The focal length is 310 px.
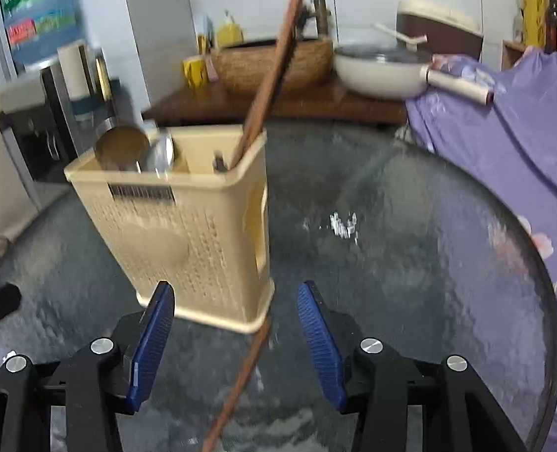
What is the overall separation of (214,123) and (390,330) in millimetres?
804

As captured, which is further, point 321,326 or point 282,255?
point 282,255

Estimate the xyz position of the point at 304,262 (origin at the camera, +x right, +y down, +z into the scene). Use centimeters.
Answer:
(2.8, 3.9, 32.3)

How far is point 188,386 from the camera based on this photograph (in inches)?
8.57

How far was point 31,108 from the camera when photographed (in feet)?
2.19

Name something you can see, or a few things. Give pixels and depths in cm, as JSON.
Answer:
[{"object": "holder", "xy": [185, 225], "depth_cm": 18.4}]

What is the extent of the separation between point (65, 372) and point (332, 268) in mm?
276

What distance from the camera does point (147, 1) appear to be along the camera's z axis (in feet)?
2.48

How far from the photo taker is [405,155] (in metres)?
0.49

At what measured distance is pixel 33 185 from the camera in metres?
0.90

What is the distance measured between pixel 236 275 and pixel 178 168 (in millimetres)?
95

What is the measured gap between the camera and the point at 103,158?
213 mm

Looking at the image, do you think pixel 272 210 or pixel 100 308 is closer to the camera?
pixel 100 308

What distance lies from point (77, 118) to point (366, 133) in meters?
0.81

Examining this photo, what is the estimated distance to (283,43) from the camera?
16.7 centimetres

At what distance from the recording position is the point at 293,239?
1.151ft

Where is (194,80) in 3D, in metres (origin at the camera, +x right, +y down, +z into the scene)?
(-0.308, -0.552, 1.033)

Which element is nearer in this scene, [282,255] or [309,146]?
[282,255]
